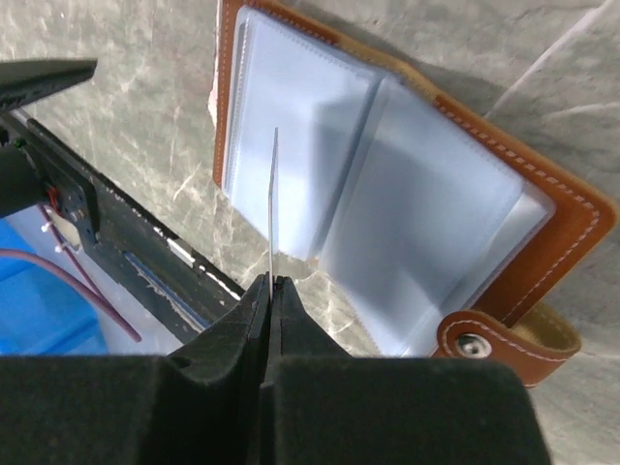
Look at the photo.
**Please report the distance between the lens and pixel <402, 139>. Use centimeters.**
13.8 centimeters.

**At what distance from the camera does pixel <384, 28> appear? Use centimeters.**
14.0 centimeters.

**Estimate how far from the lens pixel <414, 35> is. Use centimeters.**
13.5 centimeters.

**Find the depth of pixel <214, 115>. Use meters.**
0.214 meters.

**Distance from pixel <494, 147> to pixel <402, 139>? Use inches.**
1.2 inches.

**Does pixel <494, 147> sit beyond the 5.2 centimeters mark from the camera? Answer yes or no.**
Yes.

